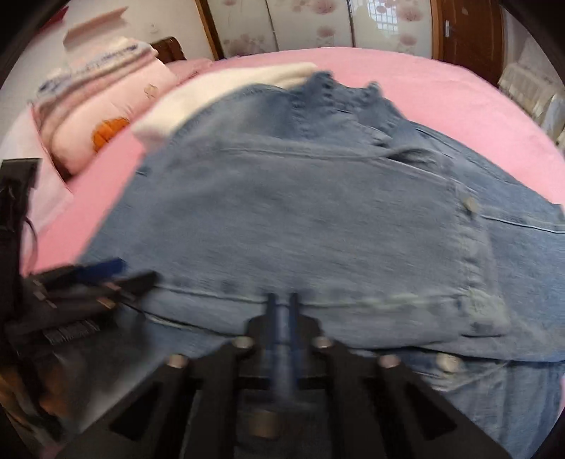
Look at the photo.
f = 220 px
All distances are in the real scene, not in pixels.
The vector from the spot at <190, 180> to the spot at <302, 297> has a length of 6.3 inches.
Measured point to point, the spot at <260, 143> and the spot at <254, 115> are 1.9 inches apart.
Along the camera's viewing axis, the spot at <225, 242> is 6.0 inches out.
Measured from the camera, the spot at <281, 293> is 4.9 inches away.
